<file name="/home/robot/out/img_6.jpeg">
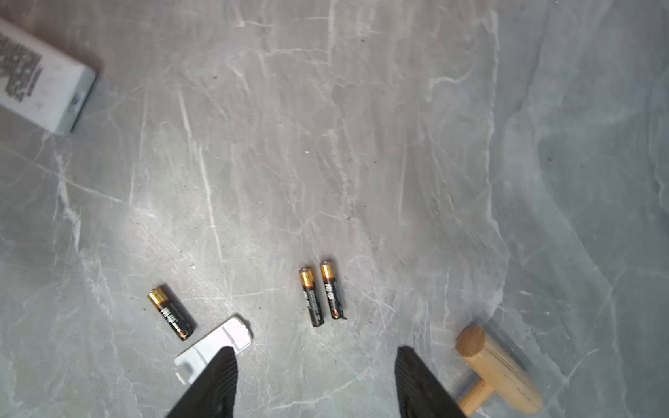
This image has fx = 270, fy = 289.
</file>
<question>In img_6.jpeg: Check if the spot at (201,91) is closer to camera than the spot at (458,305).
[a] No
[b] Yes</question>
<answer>b</answer>
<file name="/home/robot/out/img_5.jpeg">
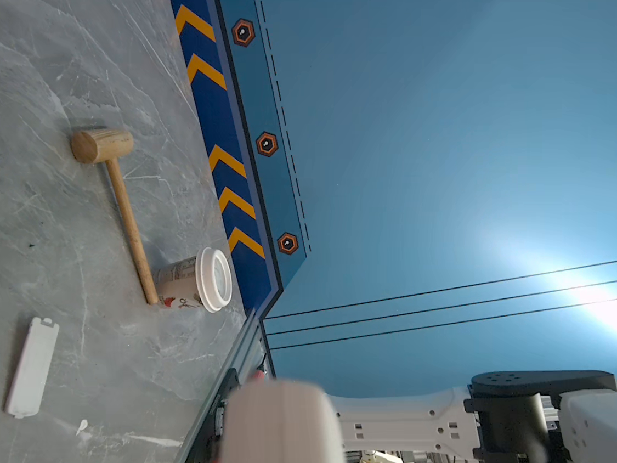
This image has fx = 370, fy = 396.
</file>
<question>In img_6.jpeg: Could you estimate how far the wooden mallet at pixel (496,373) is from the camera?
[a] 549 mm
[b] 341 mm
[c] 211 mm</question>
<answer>c</answer>
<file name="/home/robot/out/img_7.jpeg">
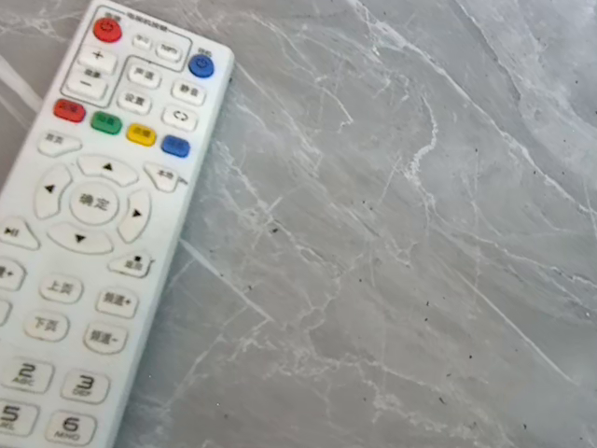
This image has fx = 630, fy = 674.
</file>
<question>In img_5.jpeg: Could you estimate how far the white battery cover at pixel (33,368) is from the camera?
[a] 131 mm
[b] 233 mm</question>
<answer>b</answer>
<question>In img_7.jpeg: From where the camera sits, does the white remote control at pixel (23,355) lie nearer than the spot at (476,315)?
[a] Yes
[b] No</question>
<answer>a</answer>
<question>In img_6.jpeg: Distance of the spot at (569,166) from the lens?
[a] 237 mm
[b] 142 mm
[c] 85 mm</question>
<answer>a</answer>
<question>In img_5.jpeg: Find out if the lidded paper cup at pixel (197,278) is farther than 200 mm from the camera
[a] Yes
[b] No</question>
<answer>a</answer>
